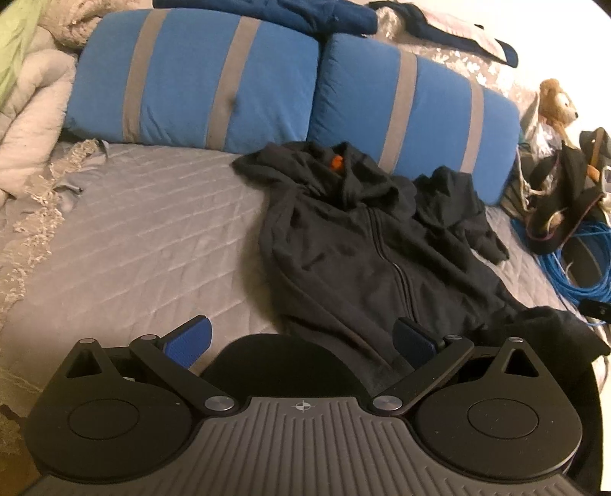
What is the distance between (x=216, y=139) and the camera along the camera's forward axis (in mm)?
551

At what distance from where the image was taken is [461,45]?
0.523 metres

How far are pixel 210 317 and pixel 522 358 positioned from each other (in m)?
0.262

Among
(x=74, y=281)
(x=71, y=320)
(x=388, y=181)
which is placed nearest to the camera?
(x=71, y=320)

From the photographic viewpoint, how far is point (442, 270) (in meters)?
0.382

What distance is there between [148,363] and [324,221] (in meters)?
0.373

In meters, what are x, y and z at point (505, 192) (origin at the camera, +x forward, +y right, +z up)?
(0.656, 0.593, 0.184)

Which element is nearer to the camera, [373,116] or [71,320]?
[71,320]

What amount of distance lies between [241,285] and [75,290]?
0.670ft

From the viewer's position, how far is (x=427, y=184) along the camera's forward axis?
0.540 metres

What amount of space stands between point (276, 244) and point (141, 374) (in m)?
0.244

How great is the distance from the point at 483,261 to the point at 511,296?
4.42 inches

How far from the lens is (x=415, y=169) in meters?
0.615

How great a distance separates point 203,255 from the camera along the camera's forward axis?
33.4 centimetres

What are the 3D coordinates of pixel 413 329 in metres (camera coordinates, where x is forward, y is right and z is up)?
(0.118, 0.050, -0.034)

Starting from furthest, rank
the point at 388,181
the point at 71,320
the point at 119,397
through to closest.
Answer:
the point at 388,181 > the point at 71,320 > the point at 119,397

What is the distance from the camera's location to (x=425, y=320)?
1.028 ft

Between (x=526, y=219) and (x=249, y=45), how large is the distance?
812 millimetres

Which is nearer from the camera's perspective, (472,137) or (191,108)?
(191,108)

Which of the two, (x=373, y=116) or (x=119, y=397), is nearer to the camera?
(x=119, y=397)

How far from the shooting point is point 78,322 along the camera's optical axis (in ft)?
0.723

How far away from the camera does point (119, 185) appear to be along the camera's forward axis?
16.33 inches

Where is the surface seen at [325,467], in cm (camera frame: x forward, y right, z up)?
(4.2, 0.4, -4.0)
